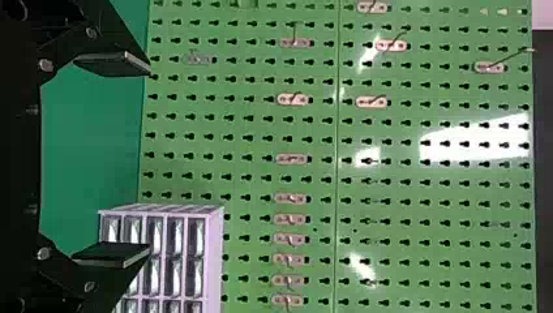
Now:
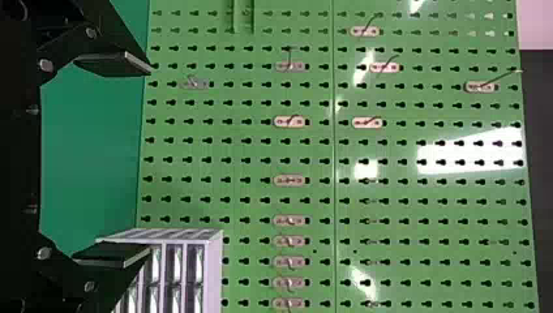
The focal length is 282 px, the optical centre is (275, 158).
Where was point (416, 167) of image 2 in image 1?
[420, 148]
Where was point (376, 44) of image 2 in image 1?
[383, 21]
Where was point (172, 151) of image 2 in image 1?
[174, 128]
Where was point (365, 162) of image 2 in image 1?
[368, 142]
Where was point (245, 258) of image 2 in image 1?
[246, 235]
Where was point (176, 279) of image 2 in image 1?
[177, 252]
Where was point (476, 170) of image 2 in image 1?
[481, 152]
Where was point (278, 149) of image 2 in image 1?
[280, 127]
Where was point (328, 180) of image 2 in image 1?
[330, 159]
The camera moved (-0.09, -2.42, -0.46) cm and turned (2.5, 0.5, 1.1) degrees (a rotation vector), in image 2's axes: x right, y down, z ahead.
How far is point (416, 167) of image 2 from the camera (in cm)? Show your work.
In image 1: (420, 148)
Lens distortion: small
Without the rotation = (420, 148) rotated by (-2.5, -0.5, -1.1) degrees = (417, 158)
Shift in y = 158 - 167 = -9 px, too small to triangulate
Depth by eye ~ 71.7 cm
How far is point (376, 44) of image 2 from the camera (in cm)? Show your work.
In image 1: (383, 21)
Lens distortion: small
Without the rotation = (383, 21) rotated by (-2.5, -0.5, -1.1) degrees = (376, 34)
Shift in y = 34 - 44 = -10 px
Pixels from centre = 34 - 158 = -124 px
Depth = (focal length * move down - pixels from centre * move ahead) / shift = (282 * (-2.42) - (-124) * (-0.46)) / (-10) = (-682.44 - 57.04) / (-10) = -739.48 / (-10) = 73.9 cm
